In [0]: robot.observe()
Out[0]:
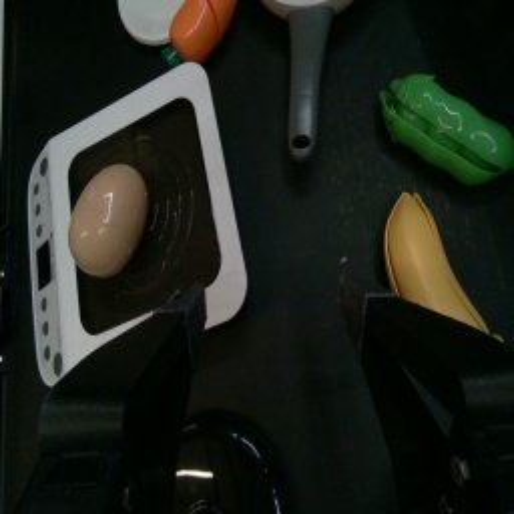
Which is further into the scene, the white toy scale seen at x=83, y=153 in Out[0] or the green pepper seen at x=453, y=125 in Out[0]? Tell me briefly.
That would be the white toy scale.
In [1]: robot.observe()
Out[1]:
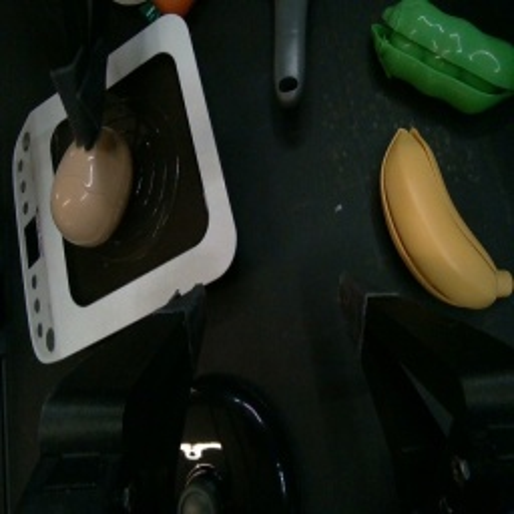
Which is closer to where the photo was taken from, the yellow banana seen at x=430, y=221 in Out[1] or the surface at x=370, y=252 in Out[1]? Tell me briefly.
The yellow banana seen at x=430, y=221 in Out[1] sits closer.
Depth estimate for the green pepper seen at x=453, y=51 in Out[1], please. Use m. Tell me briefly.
0.17 m, roughly.
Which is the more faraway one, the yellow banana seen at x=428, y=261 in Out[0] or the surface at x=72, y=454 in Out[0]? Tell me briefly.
The yellow banana seen at x=428, y=261 in Out[0] lies farther out.
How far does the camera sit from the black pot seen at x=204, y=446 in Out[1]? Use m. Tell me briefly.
It's about 0.20 m away.
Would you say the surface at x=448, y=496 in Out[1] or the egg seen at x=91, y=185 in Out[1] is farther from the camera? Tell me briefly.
The egg seen at x=91, y=185 in Out[1] sits farther back.
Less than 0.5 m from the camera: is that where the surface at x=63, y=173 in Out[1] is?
yes
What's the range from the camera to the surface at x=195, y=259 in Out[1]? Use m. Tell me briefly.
0.20 m or so.
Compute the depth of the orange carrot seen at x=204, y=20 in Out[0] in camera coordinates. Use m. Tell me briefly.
That's 0.24 m.
